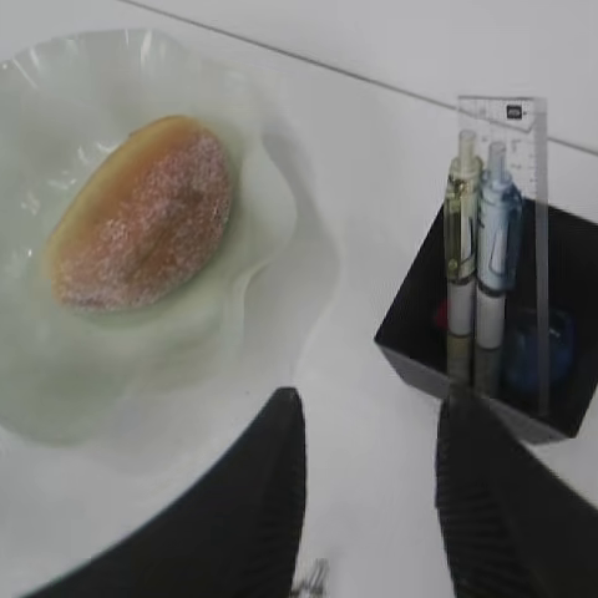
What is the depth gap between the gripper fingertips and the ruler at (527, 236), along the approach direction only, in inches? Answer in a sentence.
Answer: The gripper's remaining advance to be level with the ruler at (527, 236) is 4.4 in.
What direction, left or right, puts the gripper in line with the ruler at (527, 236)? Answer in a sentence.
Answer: For alignment with the ruler at (527, 236), the direction of travel is right.
